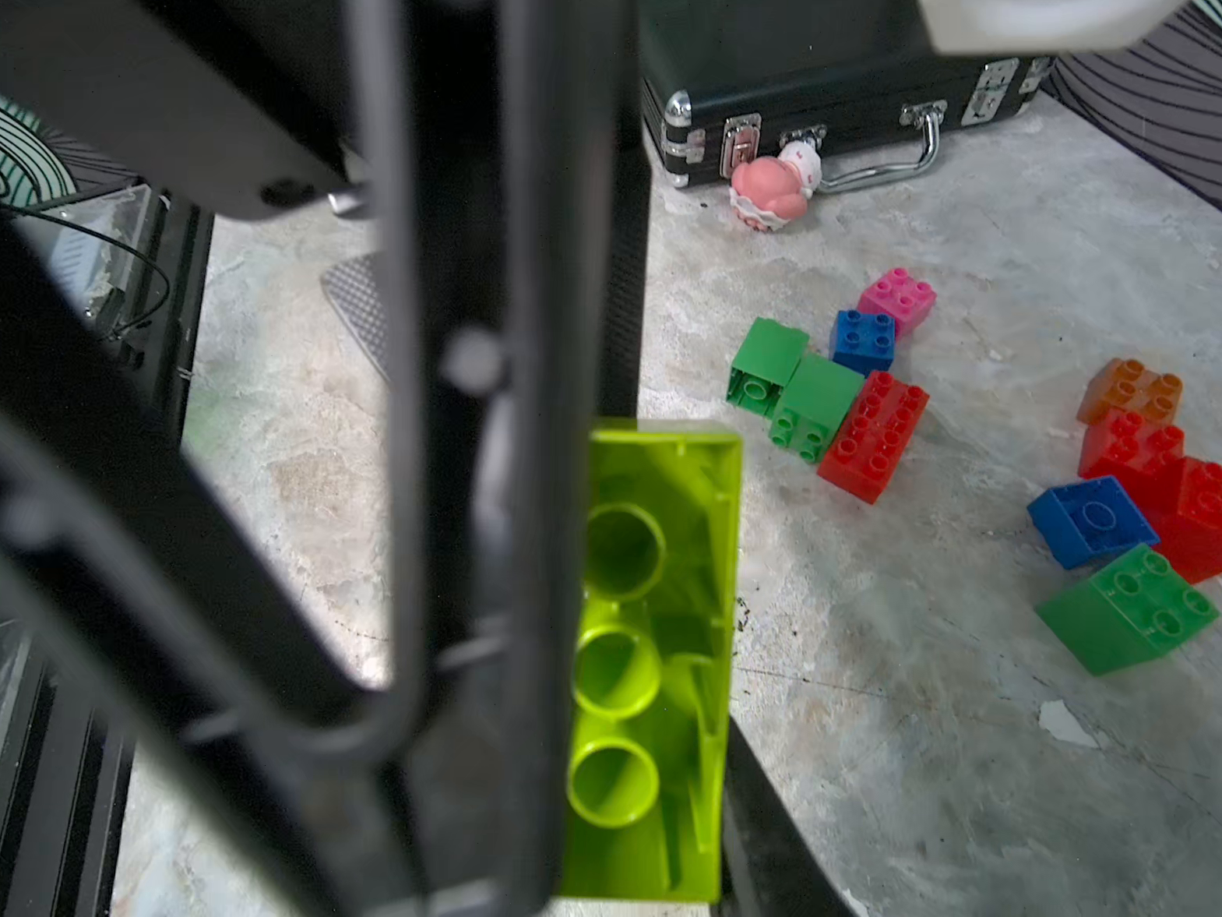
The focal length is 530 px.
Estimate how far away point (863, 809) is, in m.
0.211
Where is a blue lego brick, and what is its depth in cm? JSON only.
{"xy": [1088, 519], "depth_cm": 24.3}
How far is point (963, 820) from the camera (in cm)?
20.7
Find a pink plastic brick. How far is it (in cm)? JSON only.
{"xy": [901, 295], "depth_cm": 32.4}
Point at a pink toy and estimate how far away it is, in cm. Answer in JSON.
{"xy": [771, 191], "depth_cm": 36.8}
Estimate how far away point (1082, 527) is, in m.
0.245
